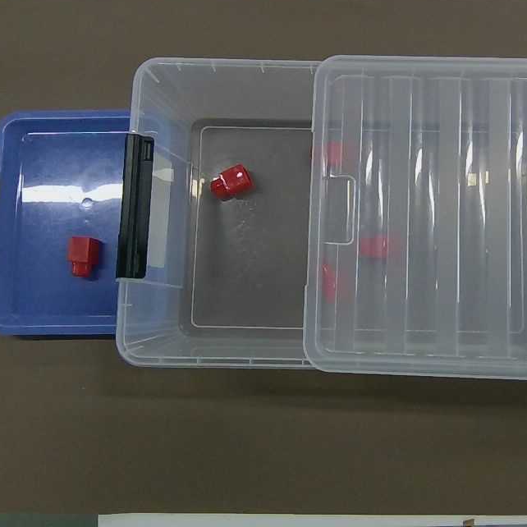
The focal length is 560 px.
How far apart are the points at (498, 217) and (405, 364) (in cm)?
20.9
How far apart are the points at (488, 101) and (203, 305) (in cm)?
50.1
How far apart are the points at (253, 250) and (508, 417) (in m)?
0.452
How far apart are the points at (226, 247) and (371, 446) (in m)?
0.363
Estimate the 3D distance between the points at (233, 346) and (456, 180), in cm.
41.4
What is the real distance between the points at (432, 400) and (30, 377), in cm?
59.6
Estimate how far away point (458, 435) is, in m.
0.819
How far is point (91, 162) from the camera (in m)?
0.867
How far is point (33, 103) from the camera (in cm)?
88.1
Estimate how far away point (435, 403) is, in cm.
83.2
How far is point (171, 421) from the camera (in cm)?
82.5
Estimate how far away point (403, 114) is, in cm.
69.6
